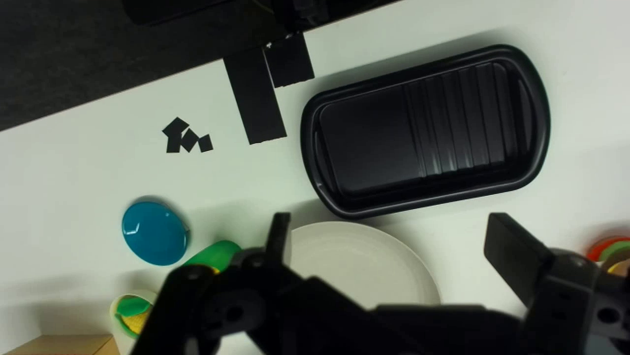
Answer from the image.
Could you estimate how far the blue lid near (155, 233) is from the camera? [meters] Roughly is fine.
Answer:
Its depth is about 0.50 meters.
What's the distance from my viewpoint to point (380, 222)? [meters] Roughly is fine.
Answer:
It's roughly 0.45 meters from the lens.
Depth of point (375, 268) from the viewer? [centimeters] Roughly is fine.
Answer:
Maybe 47 centimeters.
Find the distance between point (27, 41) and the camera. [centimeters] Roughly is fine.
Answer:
Point (27, 41) sits about 128 centimeters away.
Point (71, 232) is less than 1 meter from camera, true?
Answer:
Yes.
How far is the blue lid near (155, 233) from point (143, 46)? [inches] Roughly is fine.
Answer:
My estimate is 38 inches.
